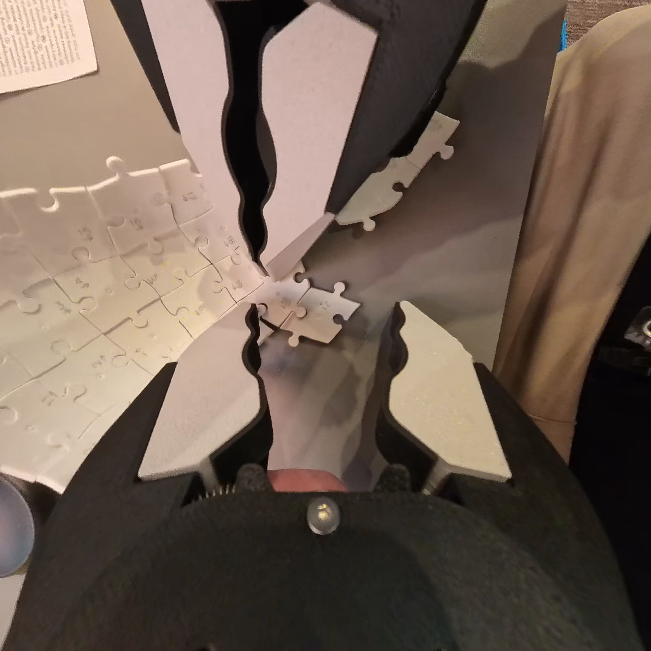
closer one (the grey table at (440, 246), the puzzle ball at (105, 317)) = puzzle ball
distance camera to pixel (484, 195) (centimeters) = 13.4
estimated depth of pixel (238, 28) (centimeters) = 6.5
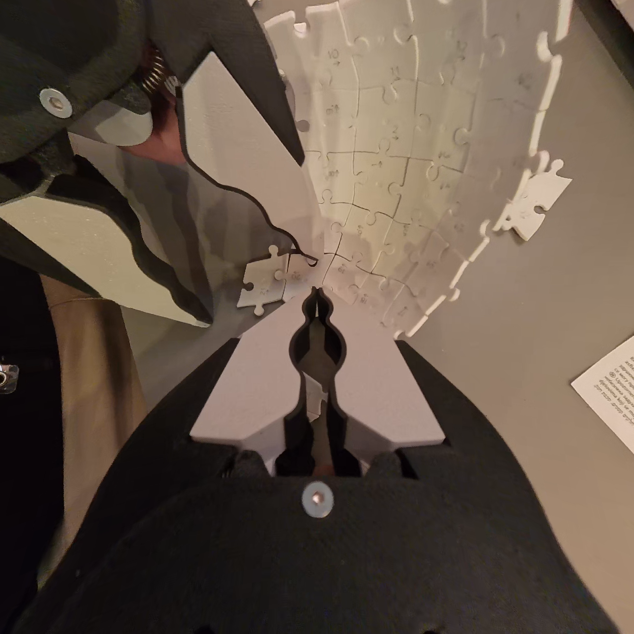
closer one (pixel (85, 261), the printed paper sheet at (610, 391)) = pixel (85, 261)
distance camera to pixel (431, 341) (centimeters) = 14.6
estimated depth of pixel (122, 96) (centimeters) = 7.1
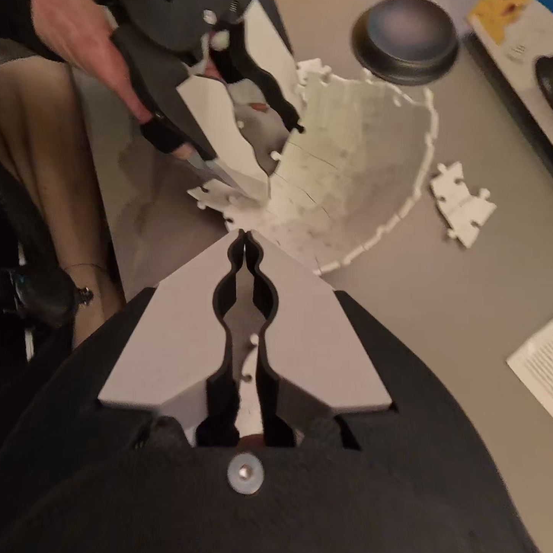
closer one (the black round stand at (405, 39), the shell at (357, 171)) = shell
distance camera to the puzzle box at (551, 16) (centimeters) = 22.2
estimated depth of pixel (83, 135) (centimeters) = 22.7
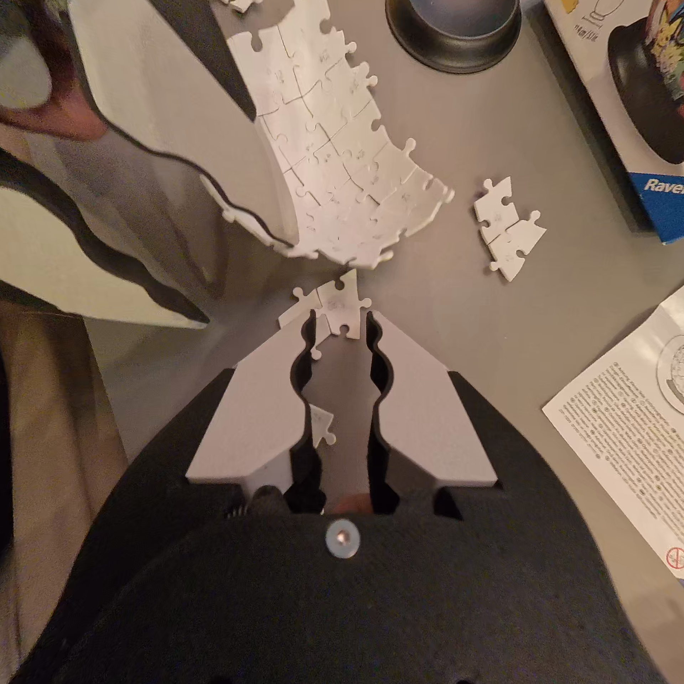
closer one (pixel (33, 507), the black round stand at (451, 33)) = pixel (33, 507)
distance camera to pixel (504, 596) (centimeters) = 4.3
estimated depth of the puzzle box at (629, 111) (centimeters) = 16.3
